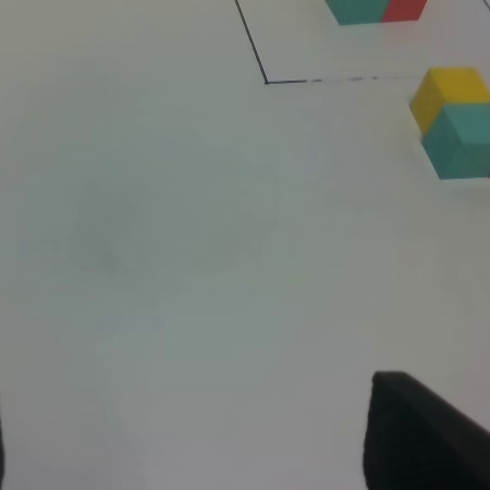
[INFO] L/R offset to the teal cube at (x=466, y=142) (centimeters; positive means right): 20.1
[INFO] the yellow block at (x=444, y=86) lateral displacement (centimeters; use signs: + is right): 20.0
